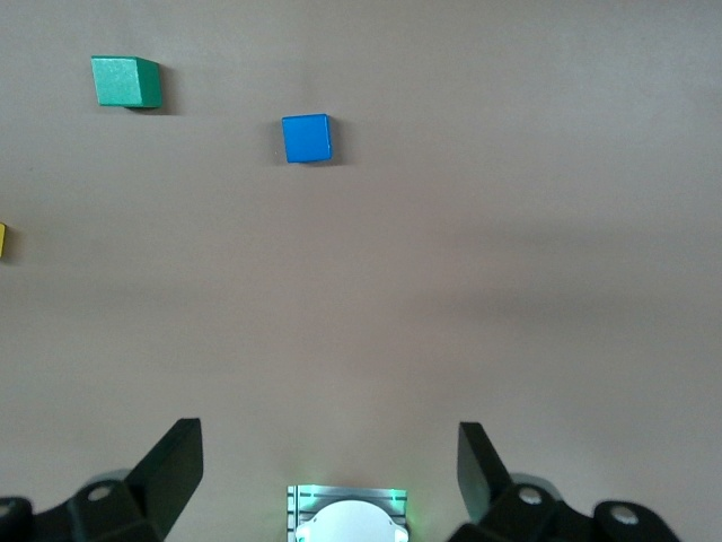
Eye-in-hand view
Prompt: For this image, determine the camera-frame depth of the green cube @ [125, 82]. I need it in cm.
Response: It's about 46.1cm away.

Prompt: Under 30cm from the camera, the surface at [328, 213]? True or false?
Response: false

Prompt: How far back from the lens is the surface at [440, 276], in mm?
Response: About 590mm from the camera.

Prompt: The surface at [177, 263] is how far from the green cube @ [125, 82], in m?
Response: I'd say 0.225m.

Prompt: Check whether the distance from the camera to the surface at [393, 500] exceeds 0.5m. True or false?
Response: true

